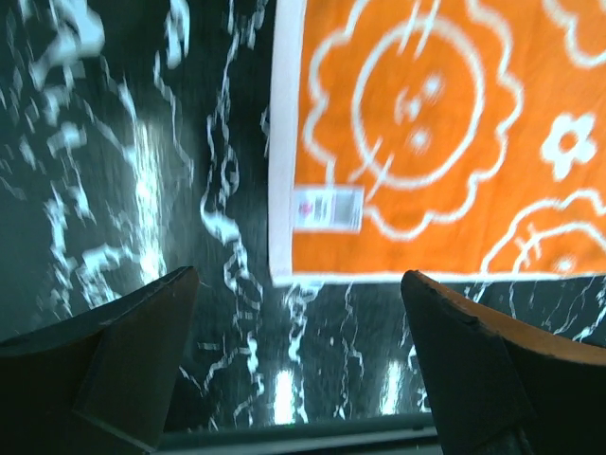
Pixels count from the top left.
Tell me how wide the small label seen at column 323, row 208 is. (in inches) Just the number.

1.2

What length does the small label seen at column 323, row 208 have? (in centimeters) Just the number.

4.7

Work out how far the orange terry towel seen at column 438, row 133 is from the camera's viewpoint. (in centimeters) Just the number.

25.3

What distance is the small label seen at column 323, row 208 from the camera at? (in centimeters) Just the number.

25.6

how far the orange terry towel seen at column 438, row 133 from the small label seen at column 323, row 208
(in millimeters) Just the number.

95

